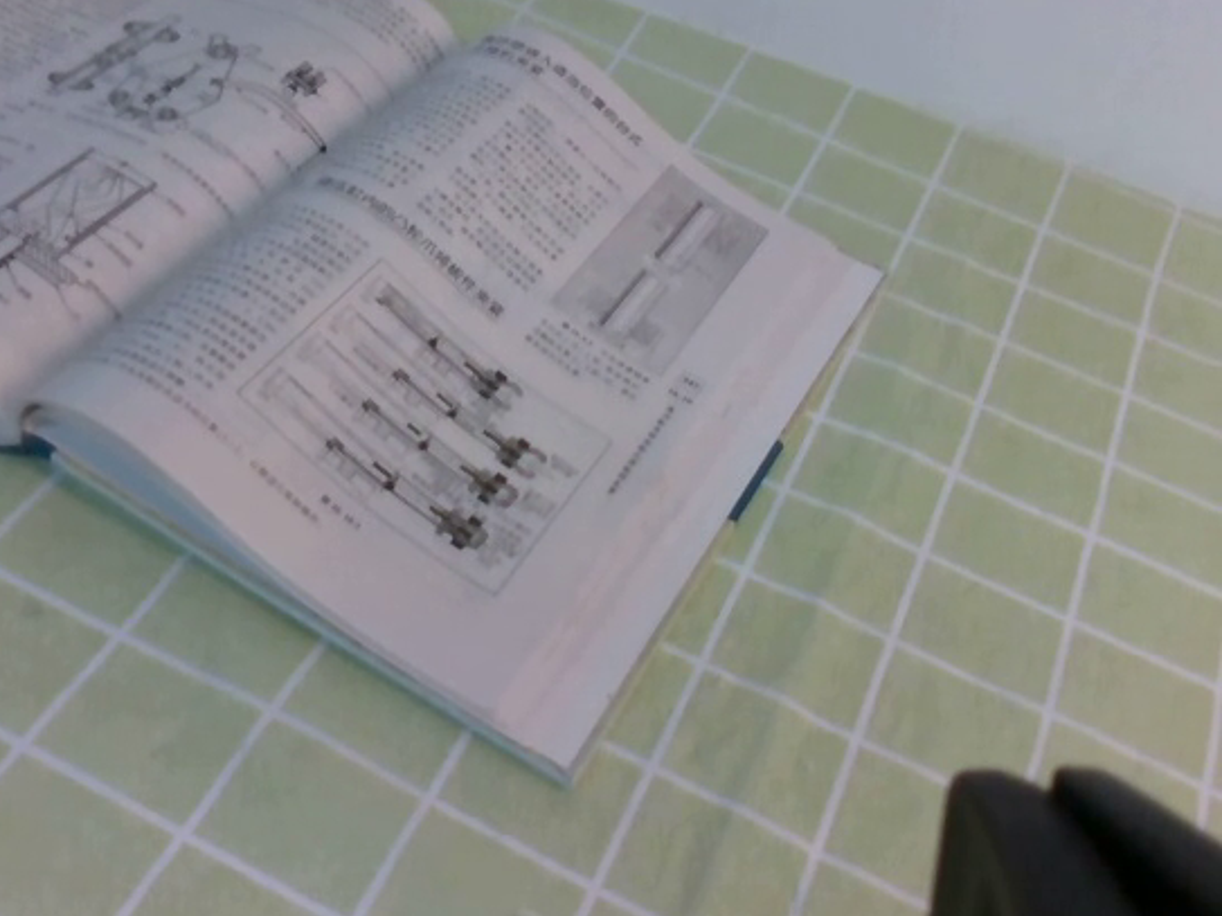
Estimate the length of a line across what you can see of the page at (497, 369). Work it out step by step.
Actual size: about 17.7 cm
Edges: (266, 214), (722, 520)
Size in the image = sqrt((722 - 266)^2 + (520 - 214)^2) = 549 px
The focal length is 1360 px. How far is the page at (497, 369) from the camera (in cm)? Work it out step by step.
Depth = focal length * actual size / size in the image = 1360 * 17.7 / 549 = 43.8 cm
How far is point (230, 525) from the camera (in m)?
0.37
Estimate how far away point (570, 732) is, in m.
0.37
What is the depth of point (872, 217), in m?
0.55
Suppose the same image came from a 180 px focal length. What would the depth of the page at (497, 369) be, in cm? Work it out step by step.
Depth = focal length * actual size / size in the image = 180 * 17.7 / 549 = 5.8 cm
